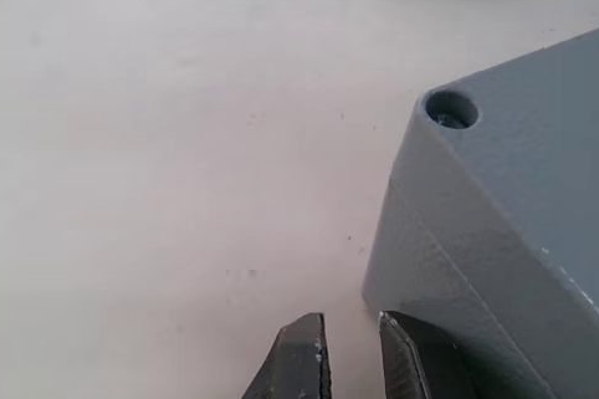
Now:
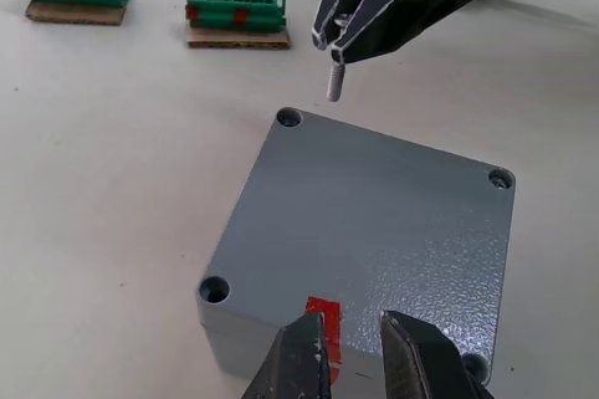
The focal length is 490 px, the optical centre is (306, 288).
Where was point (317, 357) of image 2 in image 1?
on the gripper
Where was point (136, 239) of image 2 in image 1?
[268, 198]
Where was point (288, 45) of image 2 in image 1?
out of view
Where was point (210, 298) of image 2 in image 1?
moved
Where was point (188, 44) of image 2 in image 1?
out of view
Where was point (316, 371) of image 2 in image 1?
on the gripper
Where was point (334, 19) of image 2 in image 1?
out of view
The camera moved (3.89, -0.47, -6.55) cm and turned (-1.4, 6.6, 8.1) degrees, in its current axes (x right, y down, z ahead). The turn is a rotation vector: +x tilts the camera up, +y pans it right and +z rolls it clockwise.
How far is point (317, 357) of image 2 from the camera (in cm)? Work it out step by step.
In image 1: it moves with the camera, so can't triangulate
Estimated depth ≈ 7.7 cm
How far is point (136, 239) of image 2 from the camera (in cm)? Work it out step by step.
In image 1: (268, 198)
Lens distortion: small
Without the rotation = (268, 198) rotated by (1.4, -6.6, -8.1) degrees = (197, 194)
Shift in x = 197 − 136 = 61 px
Pixels from centre = 197 − 306 = -109 px
Depth = (focal length × move right − pixels from centre × move ahead) / shift = (490 × 3.89 − (-109) × (-6.55)) / 61 = (1906.1 − 713.95) / 61 = 1192.15 / 61 = 19.5 cm
